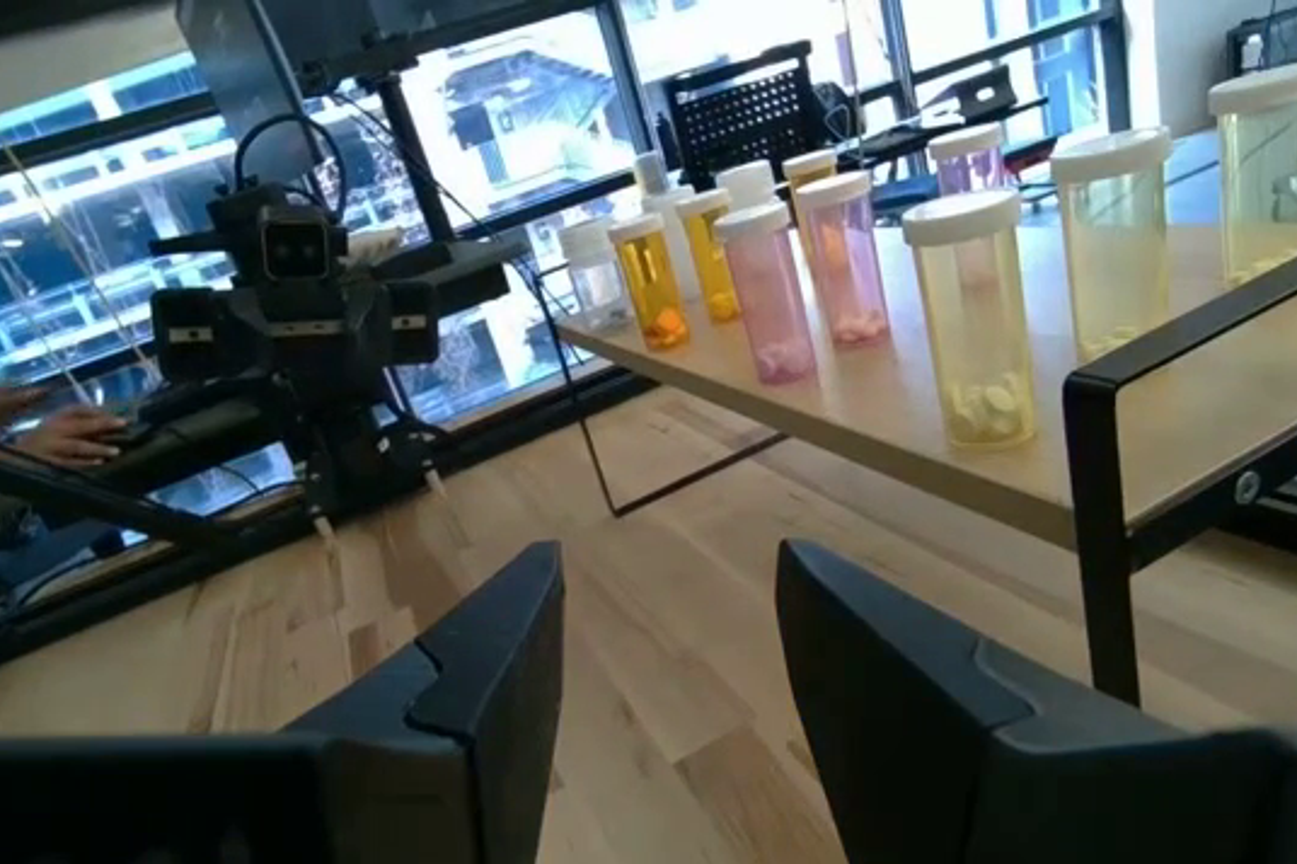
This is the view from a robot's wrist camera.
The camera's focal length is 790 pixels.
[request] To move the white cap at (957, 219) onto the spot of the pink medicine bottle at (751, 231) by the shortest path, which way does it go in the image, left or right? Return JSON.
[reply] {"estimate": "left"}
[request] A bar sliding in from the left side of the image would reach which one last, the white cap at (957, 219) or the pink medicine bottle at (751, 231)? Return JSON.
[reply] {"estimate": "the white cap"}
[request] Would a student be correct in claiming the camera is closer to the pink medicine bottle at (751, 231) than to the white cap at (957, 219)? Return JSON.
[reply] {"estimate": "no"}
